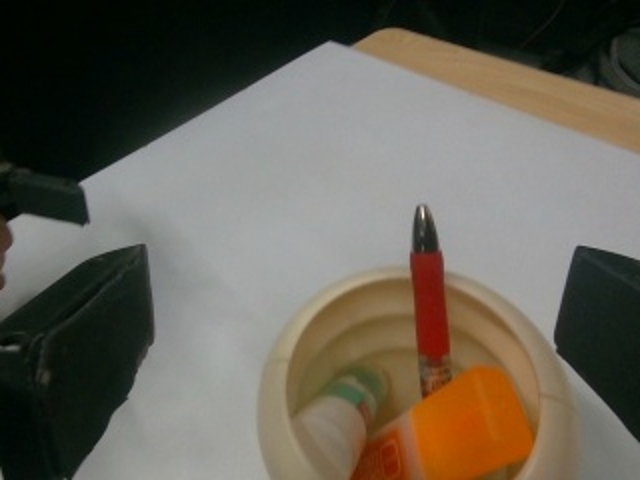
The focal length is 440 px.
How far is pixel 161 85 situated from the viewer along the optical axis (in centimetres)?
74.8

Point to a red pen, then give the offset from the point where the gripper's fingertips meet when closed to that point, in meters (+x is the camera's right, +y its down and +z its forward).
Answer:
(427, 301), offset (0.031, 0.015, 0.038)

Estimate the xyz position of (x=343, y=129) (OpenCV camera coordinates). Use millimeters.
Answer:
(21, -101, 396)

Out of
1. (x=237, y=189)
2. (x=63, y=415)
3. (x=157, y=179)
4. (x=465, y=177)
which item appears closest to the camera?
(x=63, y=415)

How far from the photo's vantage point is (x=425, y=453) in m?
0.138

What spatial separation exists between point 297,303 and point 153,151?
0.243 meters

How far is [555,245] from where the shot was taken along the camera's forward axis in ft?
0.917

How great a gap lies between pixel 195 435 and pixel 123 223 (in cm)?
19.9

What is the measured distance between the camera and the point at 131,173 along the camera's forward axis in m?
0.405

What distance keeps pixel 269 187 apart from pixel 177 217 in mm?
79

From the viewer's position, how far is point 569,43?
1.353 m

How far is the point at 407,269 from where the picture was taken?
6.52 inches

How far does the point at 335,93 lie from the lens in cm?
43.9

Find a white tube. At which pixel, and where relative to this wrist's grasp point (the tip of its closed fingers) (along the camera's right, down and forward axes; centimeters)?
(333, 425), offset (-0.2, 5.4, 2.9)

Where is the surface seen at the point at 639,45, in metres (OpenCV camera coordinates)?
(1.076, -0.659, 1.483)

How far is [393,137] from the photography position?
0.378 metres

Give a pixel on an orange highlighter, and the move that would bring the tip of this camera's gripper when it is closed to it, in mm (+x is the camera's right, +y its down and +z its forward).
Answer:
(455, 425), offset (35, 49, 19)

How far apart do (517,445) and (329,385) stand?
0.260ft

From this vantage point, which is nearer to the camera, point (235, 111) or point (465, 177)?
point (465, 177)

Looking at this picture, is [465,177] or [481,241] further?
[465,177]
